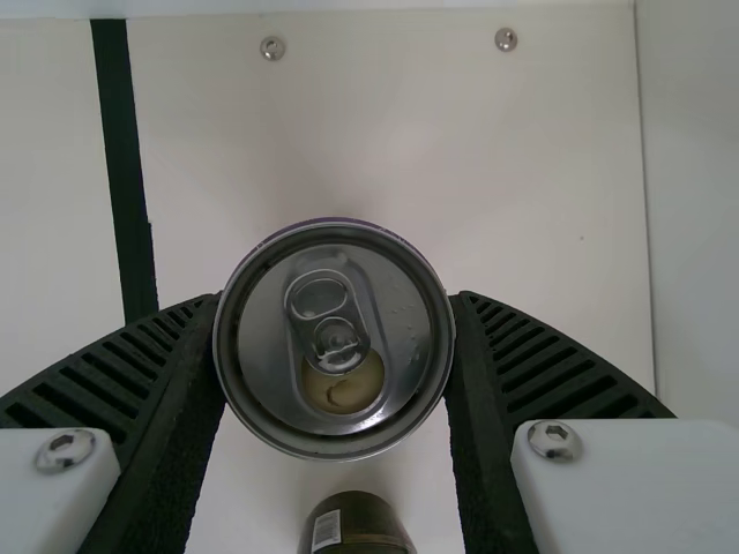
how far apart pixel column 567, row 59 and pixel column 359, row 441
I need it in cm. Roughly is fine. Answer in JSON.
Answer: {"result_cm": 28}
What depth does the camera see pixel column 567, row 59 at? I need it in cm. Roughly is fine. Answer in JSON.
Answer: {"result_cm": 28}
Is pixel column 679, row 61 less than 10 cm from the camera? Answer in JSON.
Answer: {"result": false}
